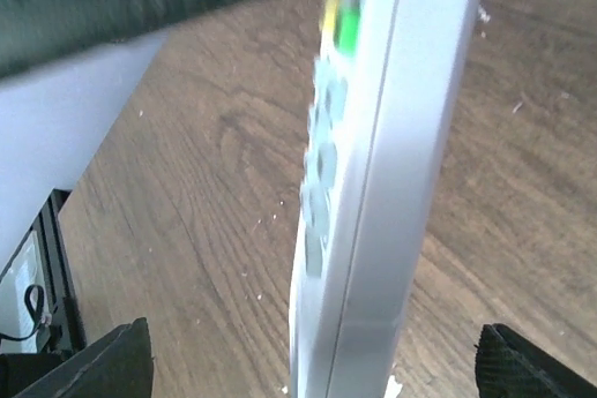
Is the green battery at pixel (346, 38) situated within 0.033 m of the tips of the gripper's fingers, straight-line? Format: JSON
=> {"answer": false}
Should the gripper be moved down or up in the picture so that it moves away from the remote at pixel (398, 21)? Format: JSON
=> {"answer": "down"}
